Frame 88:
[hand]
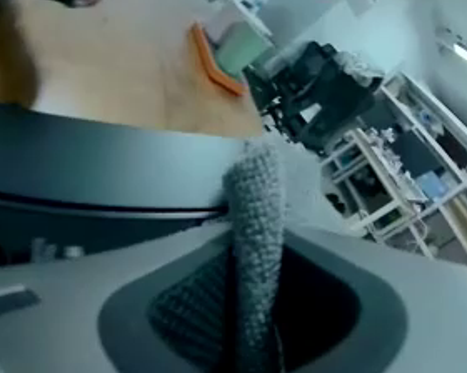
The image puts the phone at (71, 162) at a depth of 98 mm.
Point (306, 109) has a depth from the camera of 1859 mm.
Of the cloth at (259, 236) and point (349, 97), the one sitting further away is point (349, 97).
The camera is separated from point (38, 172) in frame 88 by 89 mm.
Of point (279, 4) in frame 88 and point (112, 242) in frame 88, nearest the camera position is point (112, 242) in frame 88.
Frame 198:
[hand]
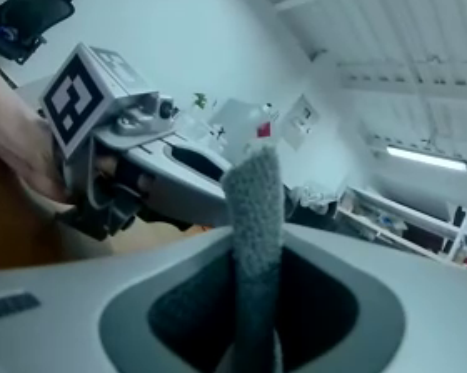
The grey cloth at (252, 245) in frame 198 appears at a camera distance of 95 mm.
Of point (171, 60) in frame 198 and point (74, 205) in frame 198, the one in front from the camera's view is point (74, 205) in frame 198.
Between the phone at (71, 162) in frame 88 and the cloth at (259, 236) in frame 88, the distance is 80 mm.
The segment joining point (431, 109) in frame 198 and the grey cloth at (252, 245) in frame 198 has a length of 3773 mm.
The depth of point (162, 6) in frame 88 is 397 mm.
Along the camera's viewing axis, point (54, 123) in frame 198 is 171 mm out.
